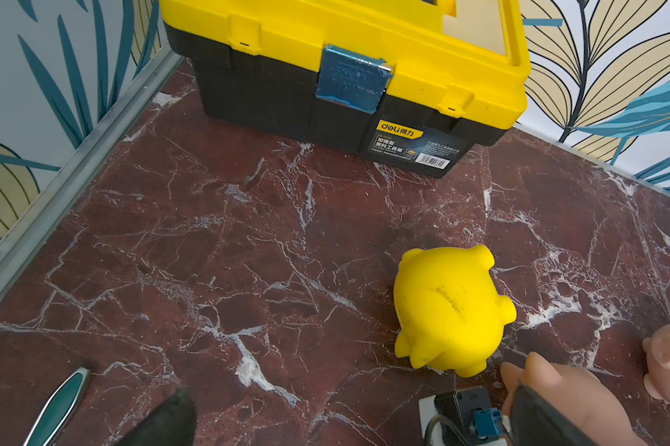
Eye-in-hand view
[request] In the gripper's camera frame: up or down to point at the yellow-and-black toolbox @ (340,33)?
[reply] Up
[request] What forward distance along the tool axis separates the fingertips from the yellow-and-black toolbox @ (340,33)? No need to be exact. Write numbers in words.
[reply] Ten inches
